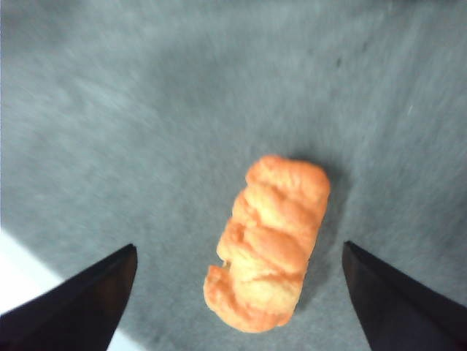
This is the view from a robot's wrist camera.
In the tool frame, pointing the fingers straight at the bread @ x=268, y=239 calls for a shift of 0.016 m right and 0.033 m down.
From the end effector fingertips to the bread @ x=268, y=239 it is 0.073 m.
